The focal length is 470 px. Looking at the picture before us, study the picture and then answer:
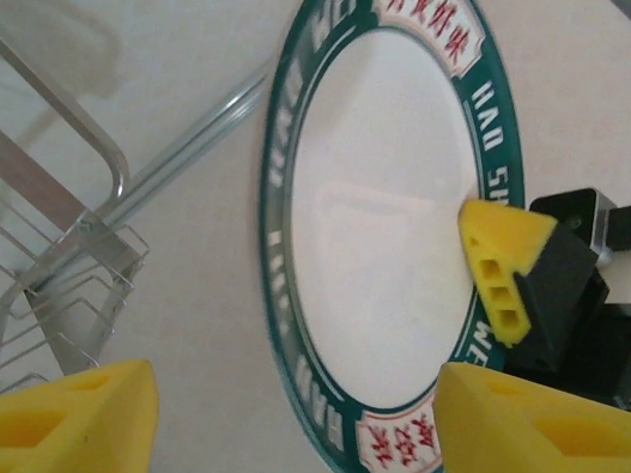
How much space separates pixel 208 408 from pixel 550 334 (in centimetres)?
61.0

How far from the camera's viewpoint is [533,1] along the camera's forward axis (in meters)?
0.63

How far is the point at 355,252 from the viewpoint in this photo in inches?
6.29

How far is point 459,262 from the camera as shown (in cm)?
21.1

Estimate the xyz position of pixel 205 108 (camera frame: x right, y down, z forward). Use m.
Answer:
(-0.164, -0.190, 0.690)

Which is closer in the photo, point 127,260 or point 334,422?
point 334,422

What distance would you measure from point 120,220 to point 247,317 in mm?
273

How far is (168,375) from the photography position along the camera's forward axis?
0.73 meters

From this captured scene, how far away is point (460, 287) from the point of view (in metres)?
0.21

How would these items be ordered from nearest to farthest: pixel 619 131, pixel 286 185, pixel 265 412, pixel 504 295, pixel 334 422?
pixel 286 185
pixel 334 422
pixel 504 295
pixel 619 131
pixel 265 412

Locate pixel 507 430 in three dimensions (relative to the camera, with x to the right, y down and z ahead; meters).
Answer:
(0.027, 0.027, 0.067)

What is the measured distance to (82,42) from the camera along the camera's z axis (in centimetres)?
46.2

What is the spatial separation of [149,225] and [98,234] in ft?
1.30

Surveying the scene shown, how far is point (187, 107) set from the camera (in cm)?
66.1

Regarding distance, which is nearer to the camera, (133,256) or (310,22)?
(310,22)

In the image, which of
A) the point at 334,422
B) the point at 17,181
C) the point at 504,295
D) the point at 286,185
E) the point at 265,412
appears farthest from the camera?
the point at 265,412

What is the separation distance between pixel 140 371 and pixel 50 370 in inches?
28.94

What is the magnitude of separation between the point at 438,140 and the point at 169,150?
0.59 meters

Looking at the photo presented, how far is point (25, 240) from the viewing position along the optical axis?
69.2 centimetres

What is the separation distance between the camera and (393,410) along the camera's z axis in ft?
0.53

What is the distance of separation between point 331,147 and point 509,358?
13.8 cm

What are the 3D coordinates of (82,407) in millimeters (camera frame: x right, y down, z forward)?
(-36, 26, 70)

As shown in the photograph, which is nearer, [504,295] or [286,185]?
[286,185]
